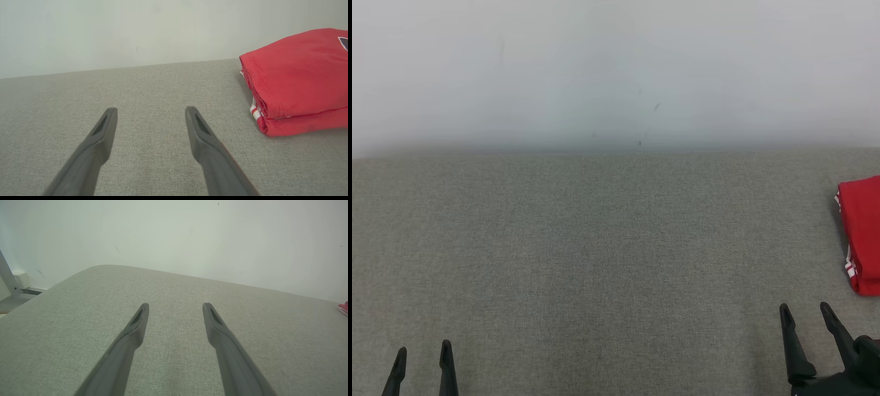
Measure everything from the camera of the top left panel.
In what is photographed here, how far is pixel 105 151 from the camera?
3.25 inches

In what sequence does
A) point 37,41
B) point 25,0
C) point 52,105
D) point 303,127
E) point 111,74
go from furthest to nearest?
point 37,41 > point 25,0 > point 111,74 > point 52,105 > point 303,127

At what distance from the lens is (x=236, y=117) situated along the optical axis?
25.5 centimetres

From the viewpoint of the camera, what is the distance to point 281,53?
29.2 cm

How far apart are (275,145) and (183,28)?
1.487 ft

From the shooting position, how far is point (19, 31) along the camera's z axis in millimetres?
539

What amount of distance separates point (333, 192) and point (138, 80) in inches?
13.17

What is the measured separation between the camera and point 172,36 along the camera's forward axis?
572 millimetres

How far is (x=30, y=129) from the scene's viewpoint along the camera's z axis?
0.250 meters

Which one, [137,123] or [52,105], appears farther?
[52,105]

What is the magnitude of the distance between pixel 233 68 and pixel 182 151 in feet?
0.841

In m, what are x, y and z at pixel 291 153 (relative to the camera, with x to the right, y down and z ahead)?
(0.137, 0.065, 0.207)

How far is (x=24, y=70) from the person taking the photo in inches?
24.15

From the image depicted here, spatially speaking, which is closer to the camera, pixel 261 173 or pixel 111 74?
pixel 261 173

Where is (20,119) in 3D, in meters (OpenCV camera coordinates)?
(-0.273, 0.037, 0.273)

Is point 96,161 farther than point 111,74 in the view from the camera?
No

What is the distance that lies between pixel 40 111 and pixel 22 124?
0.035m

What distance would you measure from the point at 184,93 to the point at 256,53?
0.469ft

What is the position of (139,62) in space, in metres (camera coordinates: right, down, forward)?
(-0.125, -0.128, 0.615)

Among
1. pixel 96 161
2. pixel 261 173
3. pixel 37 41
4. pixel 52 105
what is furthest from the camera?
pixel 37 41

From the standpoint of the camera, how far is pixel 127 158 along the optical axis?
0.205 m

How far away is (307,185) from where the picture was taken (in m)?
0.177

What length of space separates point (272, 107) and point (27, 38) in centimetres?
75.1
